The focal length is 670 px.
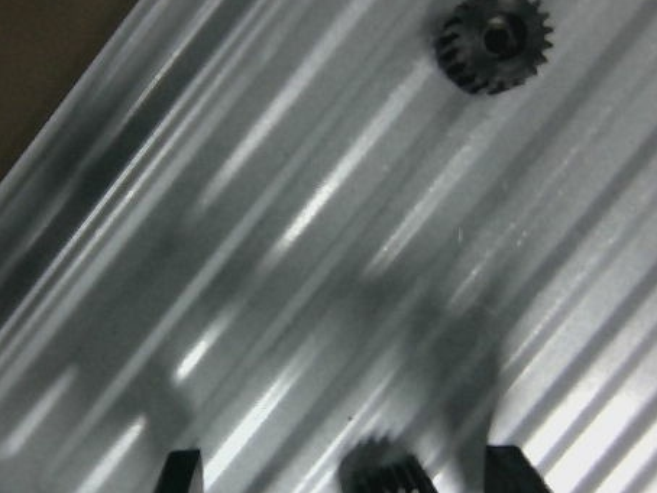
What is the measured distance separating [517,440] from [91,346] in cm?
10.0

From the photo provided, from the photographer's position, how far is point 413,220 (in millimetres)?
152

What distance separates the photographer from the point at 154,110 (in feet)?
0.482

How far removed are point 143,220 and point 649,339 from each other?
11.8cm

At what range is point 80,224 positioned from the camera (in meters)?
0.148

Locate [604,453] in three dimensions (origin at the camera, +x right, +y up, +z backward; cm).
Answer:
(6.3, -4.8, -15.9)

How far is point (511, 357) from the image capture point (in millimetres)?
156

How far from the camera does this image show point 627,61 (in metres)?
0.152

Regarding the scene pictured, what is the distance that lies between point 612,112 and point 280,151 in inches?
2.93

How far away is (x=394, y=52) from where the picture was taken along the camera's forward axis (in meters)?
0.149

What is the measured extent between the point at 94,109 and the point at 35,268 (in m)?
0.038

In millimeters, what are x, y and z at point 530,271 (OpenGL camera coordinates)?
(45, -6, -155)

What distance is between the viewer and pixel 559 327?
15.6 cm

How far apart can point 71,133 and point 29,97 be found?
0.014 m

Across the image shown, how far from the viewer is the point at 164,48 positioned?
0.145 meters

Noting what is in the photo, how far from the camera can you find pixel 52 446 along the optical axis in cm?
15.2

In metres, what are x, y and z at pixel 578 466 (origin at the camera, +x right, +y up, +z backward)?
(0.058, -0.051, -0.159)

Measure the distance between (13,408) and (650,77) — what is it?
0.529 ft
